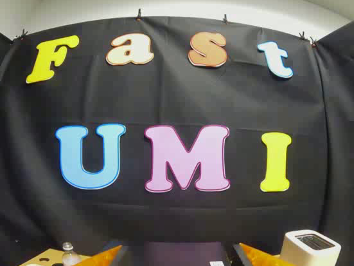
Relative to the camera, is the white pop-up toaster at (311,250) farther off than the spot at (248,204)? Answer yes or no. No
Relative to the camera, is the small bottle at (69,255) farther off than the spot at (339,167)? Answer yes or no. No
Relative to the camera, is the spot at (52,165) farther off than the spot at (313,63)? Answer yes or no. No
need distance the white pop-up toaster at (311,250) to the spot at (248,204)
Answer in centimeters. 43.8
What's the distance between the small bottle at (69,255) and the spot at (311,207) (centimeters)? 107.1
